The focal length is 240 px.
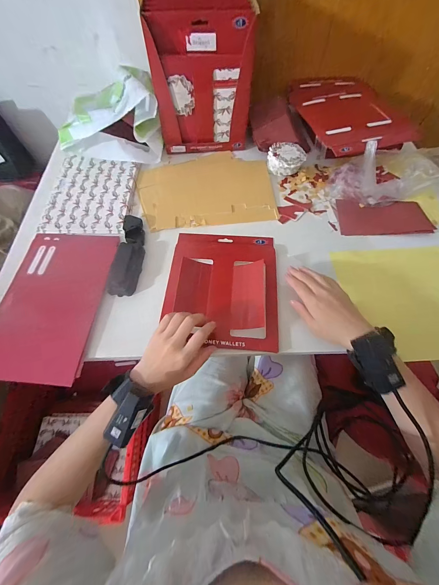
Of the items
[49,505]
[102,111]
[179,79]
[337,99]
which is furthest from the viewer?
[337,99]

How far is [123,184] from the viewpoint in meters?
0.56

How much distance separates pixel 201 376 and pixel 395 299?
0.40 m

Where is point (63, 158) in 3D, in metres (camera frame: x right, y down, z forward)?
(-0.397, -0.339, 0.617)

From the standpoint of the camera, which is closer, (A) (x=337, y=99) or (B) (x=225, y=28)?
(B) (x=225, y=28)

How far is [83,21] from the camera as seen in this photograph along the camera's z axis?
0.59 m

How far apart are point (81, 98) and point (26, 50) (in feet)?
0.61

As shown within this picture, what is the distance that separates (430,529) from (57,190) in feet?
2.69

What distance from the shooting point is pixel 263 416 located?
473 millimetres

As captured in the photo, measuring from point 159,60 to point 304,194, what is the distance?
38.8cm

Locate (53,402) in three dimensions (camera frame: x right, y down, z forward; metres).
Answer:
(-0.524, 0.349, 0.770)

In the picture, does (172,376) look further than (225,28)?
No

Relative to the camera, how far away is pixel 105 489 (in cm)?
62.1

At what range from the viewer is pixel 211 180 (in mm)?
561

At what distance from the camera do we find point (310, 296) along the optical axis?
37.2cm

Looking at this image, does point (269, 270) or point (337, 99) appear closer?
point (269, 270)

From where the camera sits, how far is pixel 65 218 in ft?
1.71

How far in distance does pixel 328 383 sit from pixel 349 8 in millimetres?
940

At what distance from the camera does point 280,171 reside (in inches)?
22.38

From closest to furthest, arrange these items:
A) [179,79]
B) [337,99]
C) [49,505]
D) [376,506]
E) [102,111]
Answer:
[49,505] → [376,506] → [179,79] → [102,111] → [337,99]

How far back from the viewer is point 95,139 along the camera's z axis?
564mm

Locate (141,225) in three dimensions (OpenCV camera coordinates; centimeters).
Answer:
(-16.4, -14.0, 51.2)

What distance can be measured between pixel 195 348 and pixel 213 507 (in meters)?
0.17
